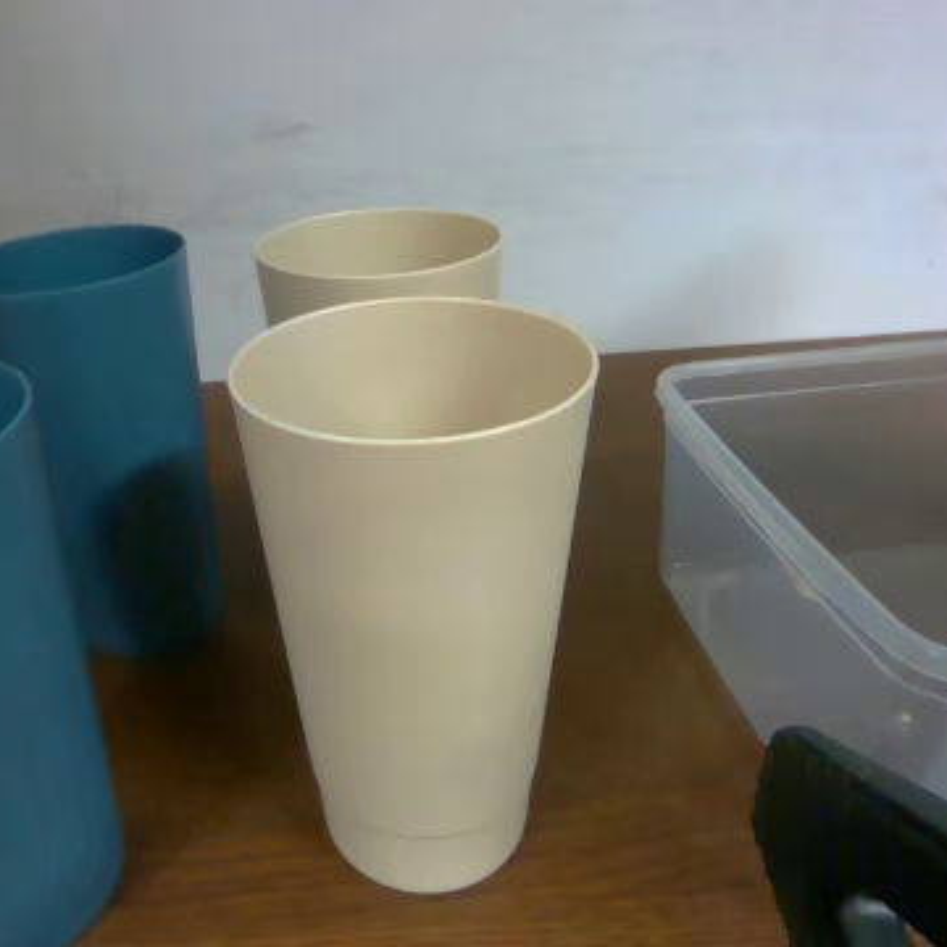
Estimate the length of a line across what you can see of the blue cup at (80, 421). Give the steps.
Physical span ≈ 17.8 cm
Edges: (60, 233), (105, 651)
Apparent span = √((105 - 60)² + (651 - 233)²) = 420 px
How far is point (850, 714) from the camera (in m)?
0.24
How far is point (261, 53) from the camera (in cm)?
52.4
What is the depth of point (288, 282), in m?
0.28
